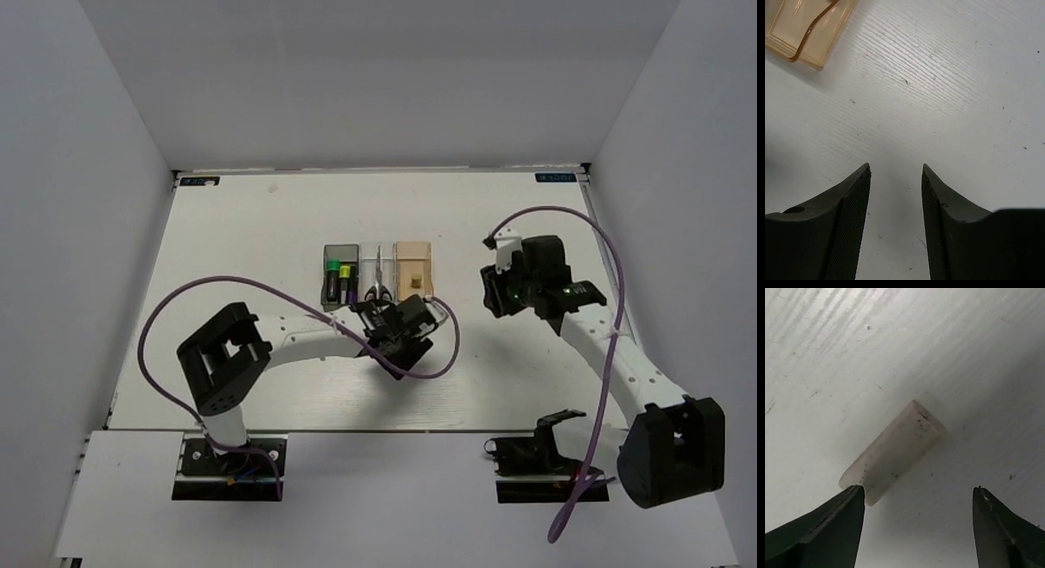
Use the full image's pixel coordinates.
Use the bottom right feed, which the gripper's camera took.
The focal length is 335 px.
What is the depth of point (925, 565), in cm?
19.4
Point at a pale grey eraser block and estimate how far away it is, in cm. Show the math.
Position in the image: (892, 452)
Edges: (875, 440), (908, 471)
Span in pixels = √((908 − 875)² + (471 − 440)²) = 45 px
Physical span ≈ 2.1 cm
Distance from the camera = focal length × physical span ÷ span in pixels = 335 × 2.1 ÷ 45 = 15.6 cm
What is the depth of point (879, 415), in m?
0.15
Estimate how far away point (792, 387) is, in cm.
15.1
